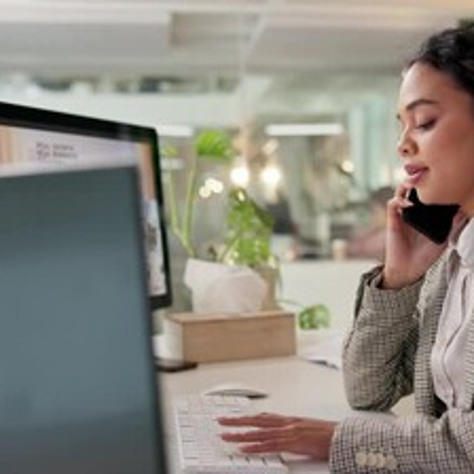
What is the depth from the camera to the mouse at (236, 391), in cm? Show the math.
Edges: (205, 391), (268, 395)
Physical size across the view ≈ 10.6 cm
Size in the image = sqrt((268 - 205)^2 + (395 - 391)^2) = 63 px
Focal length ≈ 860 px
Distance = focal length * physical size / size in the image = 860 * 10.6 / 63 = 144.7 cm
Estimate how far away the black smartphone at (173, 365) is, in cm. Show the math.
Edges: (155, 361), (197, 366)
Physical size across the view ≈ 8.5 cm
Size in the image = sqrt((197 - 155)^2 + (366 - 361)^2) = 42 px
Distance = focal length * physical size / size in the image = 860 * 8.5 / 42 = 174.0 cm
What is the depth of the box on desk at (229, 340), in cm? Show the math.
Edges: (162, 339), (296, 335)
Physical size across the view ≈ 28.2 cm
Size in the image = sqrt((296 - 162)^2 + (339 - 335)^2) = 134 px
Distance = focal length * physical size / size in the image = 860 * 28.2 / 134 = 181.0 cm
